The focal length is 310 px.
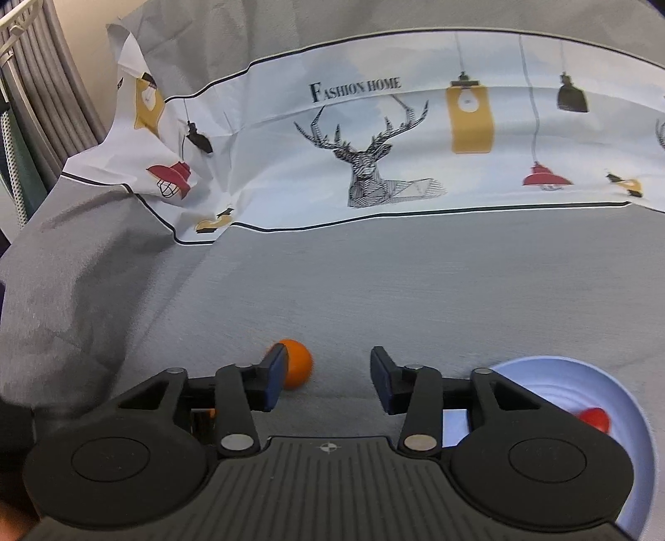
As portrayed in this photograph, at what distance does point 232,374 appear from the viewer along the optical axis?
0.296ft

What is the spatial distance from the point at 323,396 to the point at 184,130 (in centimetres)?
42.0

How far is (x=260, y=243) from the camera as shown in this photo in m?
0.370

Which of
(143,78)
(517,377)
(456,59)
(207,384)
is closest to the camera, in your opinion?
(207,384)

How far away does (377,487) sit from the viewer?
0.046 m

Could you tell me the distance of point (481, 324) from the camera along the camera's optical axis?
0.778 ft

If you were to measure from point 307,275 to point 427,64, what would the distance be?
1.092 feet

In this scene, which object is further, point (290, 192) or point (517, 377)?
point (290, 192)

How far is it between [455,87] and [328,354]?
0.385 metres

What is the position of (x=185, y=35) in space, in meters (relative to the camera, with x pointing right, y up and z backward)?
(-0.235, 0.399, -0.349)

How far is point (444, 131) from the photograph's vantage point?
0.376 meters

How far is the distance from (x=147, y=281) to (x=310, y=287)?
0.723 feet

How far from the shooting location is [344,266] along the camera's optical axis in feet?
1.044

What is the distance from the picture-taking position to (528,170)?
0.352m

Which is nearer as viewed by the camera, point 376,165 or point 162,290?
point 162,290

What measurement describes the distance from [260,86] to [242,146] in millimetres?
103

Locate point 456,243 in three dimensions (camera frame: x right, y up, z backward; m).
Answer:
(0.132, 0.038, -0.302)

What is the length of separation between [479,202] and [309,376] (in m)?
0.274

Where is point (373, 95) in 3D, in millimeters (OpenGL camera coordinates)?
(63, 262, -383)

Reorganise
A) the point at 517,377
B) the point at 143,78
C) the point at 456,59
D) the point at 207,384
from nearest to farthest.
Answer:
the point at 207,384 → the point at 517,377 → the point at 143,78 → the point at 456,59

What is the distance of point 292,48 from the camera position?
346 mm

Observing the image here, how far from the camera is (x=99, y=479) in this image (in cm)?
3.6
